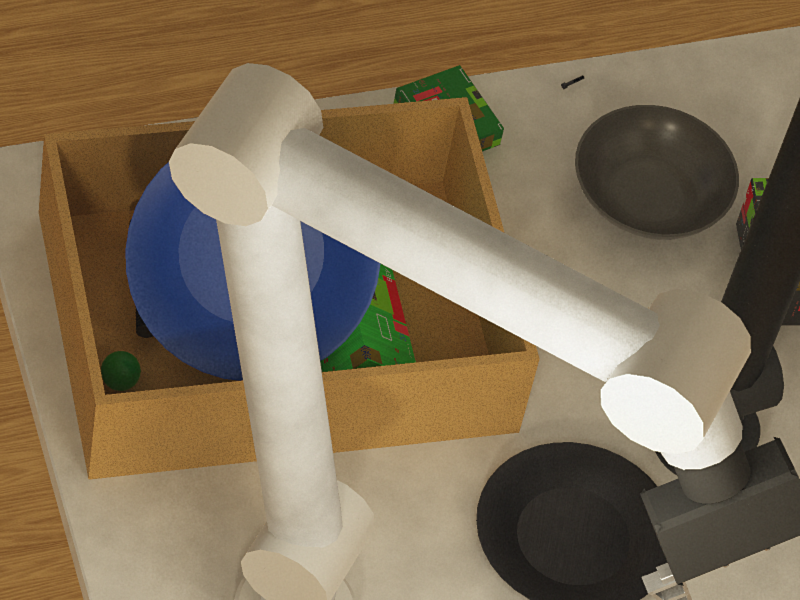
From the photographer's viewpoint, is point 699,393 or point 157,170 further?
point 157,170

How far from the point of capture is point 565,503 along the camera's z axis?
10.495 feet

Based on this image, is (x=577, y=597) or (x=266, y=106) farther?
(x=577, y=597)

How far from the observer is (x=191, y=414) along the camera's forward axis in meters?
3.102

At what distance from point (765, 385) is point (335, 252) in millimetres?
403

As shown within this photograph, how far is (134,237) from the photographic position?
3.126 metres

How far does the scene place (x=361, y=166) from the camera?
2592 mm

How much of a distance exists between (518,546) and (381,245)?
2.124 feet

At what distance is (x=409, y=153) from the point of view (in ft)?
10.986

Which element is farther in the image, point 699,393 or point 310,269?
point 310,269

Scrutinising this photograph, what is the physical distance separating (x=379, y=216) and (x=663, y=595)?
0.385 meters

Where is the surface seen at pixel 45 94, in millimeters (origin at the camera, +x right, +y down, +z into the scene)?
(-443, -257, 4411)

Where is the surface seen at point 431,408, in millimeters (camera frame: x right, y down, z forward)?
(28, 98, 3176)

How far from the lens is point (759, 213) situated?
2.956 metres

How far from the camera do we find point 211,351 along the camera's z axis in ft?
10.368

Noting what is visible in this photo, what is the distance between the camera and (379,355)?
3.164 meters

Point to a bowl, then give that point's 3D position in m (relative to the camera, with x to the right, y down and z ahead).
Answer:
[656,172], at (0.250, -0.124, 3.436)

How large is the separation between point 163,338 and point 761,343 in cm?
53.1
